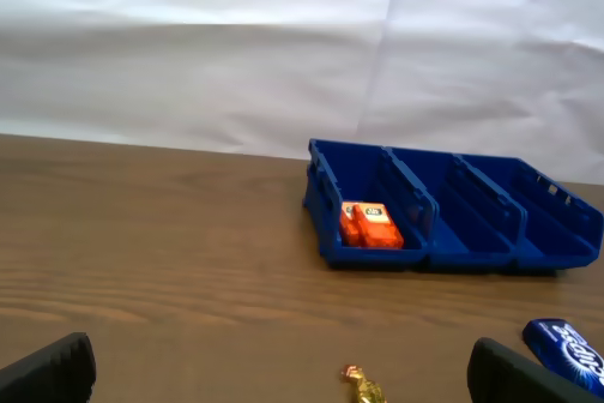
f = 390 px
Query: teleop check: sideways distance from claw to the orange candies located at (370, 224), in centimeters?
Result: 8.0 centimeters right.
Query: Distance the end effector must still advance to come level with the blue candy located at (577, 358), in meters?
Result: 0.163 meters.
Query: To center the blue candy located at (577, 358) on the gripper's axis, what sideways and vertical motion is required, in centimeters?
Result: 22.6 centimeters right / 15.7 centimeters down.
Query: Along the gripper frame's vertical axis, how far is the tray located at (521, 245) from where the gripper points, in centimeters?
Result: 12.6 centimeters down.
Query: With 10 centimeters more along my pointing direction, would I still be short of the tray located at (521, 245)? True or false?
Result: True.
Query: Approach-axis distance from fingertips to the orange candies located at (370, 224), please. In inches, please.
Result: 11.1 inches.
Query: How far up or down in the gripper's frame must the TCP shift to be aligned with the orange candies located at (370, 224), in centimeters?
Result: 10.8 centimeters down.
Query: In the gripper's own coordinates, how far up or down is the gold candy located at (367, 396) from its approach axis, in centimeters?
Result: 15.5 centimeters down.
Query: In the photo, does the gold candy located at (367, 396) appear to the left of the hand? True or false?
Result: False.
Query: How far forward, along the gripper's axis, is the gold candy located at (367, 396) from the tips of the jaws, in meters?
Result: 0.116 meters.
